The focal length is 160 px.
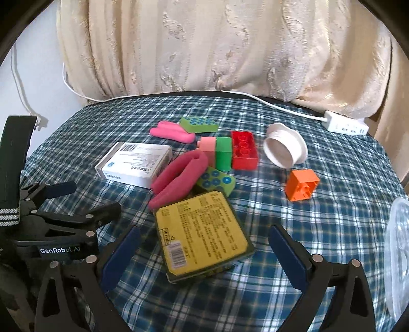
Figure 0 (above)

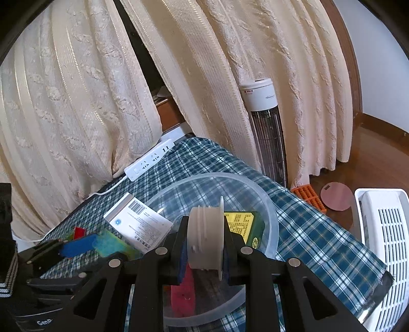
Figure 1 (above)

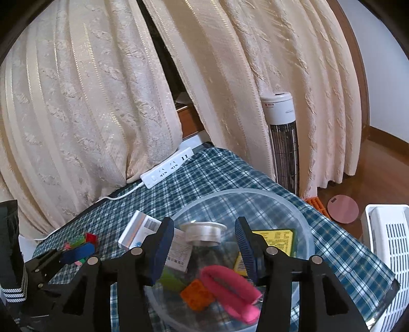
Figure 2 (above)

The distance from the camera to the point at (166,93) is thirty-nine centimetres.
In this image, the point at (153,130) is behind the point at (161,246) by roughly thirty-one centimetres.
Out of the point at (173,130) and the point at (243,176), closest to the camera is the point at (243,176).
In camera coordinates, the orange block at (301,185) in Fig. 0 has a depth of fifteen centimetres.
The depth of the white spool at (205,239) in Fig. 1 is nine centimetres.
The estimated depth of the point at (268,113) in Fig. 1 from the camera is forty-eight centimetres.
